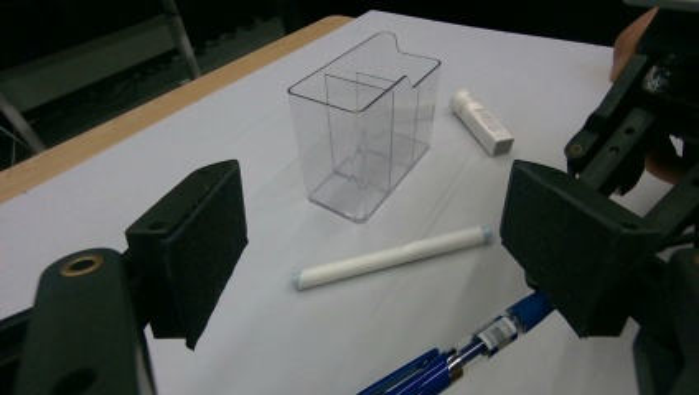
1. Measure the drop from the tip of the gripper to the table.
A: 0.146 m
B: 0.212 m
A
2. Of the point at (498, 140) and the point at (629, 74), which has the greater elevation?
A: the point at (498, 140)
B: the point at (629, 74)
B
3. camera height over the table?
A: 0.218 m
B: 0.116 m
A
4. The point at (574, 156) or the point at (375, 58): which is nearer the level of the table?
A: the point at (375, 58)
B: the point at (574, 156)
A
